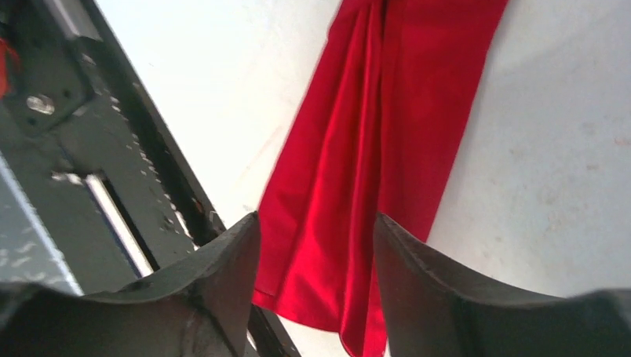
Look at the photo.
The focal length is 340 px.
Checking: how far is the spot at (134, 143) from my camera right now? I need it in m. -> 0.248 m
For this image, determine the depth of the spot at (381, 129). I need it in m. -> 0.199 m
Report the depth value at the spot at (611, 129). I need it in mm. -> 178 mm
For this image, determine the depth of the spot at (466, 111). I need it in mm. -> 190 mm
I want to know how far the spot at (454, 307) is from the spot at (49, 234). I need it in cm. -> 33.0 cm
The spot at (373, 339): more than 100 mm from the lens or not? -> yes
